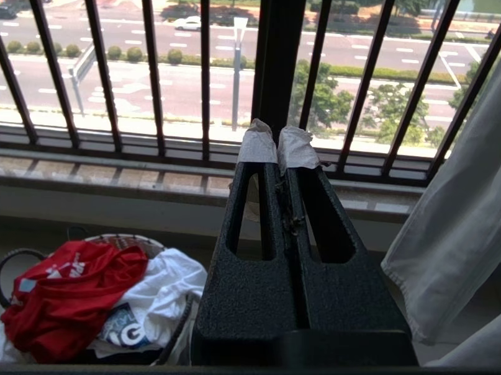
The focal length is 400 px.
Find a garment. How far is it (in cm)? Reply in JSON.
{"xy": [69, 289], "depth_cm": 75.4}
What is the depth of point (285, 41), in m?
0.915
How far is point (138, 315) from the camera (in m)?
0.790
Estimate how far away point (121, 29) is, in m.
0.935
